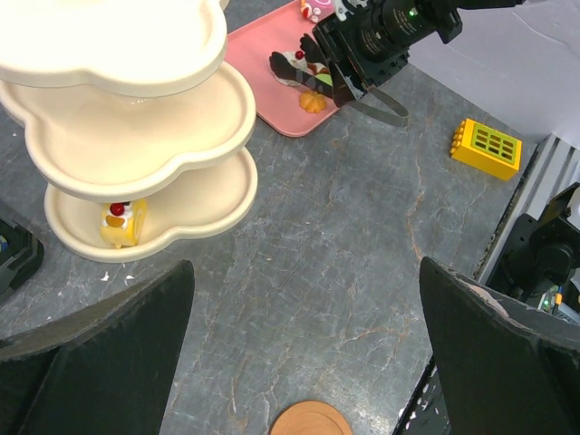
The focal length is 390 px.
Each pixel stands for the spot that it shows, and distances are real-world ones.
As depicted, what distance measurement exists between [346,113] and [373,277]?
272mm

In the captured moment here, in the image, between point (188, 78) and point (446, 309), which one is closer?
point (446, 309)

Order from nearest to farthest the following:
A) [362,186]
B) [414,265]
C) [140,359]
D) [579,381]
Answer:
[579,381] < [140,359] < [414,265] < [362,186]

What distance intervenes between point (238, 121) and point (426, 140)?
1.139 ft

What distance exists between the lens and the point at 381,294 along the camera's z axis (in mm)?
481

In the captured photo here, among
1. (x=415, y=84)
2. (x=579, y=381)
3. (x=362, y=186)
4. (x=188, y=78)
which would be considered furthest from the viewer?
(x=415, y=84)

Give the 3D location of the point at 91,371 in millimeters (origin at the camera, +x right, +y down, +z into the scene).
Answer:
(-40, 31, 81)

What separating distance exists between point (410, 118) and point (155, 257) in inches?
17.58

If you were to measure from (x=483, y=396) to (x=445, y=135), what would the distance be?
60.3 cm

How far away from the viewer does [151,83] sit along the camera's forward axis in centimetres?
26.8

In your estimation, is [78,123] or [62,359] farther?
[78,123]

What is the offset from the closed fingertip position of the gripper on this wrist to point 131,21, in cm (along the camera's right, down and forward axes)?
(-12.1, -16.3, 14.2)

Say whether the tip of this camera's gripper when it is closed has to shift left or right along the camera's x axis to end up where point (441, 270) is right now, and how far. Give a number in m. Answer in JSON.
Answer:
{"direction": "right", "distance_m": 0.043}

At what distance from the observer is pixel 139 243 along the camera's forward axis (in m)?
0.46

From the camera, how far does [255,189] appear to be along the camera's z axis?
506 mm

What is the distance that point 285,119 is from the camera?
1.923ft

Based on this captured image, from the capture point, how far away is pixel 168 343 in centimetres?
12.3

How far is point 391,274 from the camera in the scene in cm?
49.6

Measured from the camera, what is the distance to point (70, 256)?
1.468 ft

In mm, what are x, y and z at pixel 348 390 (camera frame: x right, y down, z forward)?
(64, 188, 422)

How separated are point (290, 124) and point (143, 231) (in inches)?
10.15

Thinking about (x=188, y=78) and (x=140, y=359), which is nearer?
(x=140, y=359)

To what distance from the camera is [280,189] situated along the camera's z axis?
0.53 meters

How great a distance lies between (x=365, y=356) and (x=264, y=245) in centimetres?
17.8

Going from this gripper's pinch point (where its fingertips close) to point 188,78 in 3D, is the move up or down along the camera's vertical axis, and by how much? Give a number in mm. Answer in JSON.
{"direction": "up", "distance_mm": 117}

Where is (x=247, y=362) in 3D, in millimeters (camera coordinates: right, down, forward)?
(-45, 156, 422)

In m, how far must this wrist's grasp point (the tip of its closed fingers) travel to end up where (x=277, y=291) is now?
0.32
